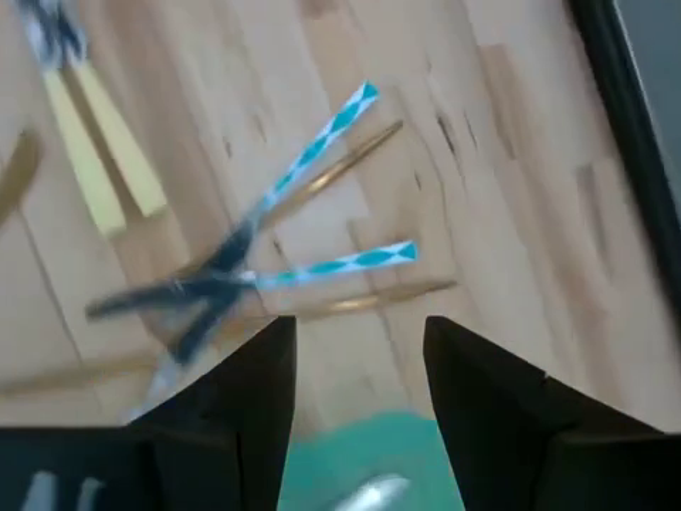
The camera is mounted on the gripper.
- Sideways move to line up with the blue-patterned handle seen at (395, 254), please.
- right 4.8 centimeters
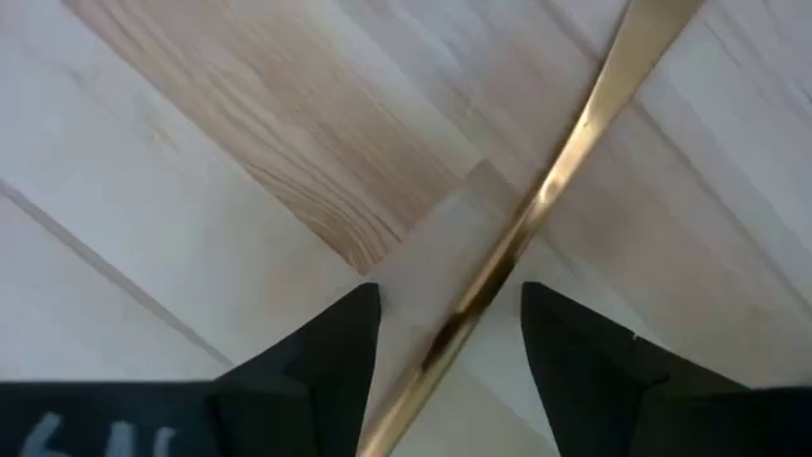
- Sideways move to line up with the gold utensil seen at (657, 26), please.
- right 4.9 centimeters
